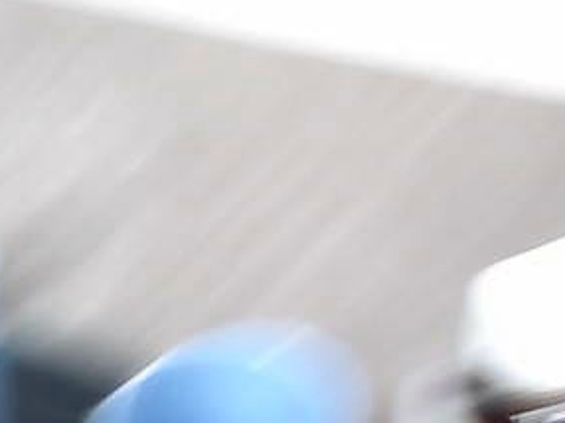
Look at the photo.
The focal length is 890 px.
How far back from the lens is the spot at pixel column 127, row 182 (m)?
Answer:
about 0.628 m
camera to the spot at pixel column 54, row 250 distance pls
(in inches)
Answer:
about 22.4 in
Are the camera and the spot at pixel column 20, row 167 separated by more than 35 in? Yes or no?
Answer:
no
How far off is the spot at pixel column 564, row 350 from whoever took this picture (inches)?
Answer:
about 7.3 in
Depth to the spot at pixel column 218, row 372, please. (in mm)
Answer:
about 332 mm
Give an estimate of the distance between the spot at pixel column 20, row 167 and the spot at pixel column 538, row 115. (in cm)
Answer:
about 38.1 cm
